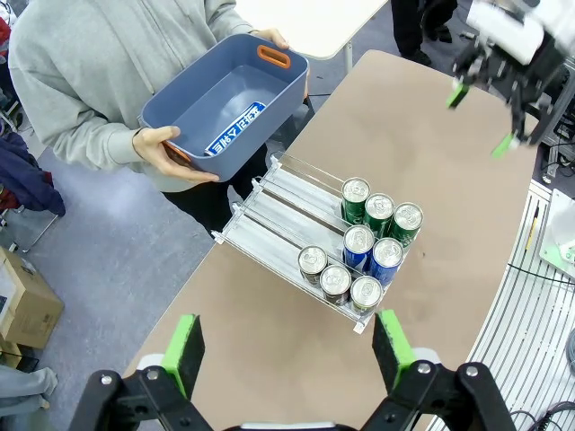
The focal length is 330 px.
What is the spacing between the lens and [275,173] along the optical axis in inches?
30.38

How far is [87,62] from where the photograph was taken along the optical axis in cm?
43.7

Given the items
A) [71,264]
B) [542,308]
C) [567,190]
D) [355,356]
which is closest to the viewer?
[355,356]

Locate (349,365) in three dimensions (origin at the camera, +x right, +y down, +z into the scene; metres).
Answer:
(0.118, 0.284, 0.570)

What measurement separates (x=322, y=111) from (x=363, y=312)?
53.5 centimetres

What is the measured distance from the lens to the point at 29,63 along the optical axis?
381mm

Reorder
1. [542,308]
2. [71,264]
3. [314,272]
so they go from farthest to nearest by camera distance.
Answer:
[71,264]
[542,308]
[314,272]

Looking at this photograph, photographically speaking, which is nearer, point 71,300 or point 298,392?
point 298,392

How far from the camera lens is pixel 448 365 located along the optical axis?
0.532 meters

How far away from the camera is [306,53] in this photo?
97.0 centimetres

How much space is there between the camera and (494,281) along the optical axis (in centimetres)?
58.3

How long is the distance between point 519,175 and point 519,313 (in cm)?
35.4

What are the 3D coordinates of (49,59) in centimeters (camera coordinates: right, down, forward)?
(-41.2, -27.4, 39.8)

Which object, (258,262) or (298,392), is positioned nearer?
(298,392)

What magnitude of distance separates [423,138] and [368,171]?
0.180 meters

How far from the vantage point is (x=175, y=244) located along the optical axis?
5.801 ft

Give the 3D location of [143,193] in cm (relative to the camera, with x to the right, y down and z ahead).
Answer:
(-95.0, -16.2, 196.8)

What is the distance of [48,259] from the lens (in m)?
1.885

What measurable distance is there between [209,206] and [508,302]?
0.878 m

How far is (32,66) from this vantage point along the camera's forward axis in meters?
0.389

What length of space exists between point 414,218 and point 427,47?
227.4 cm

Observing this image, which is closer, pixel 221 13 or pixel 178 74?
pixel 178 74

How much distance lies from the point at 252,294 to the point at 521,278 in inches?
27.19
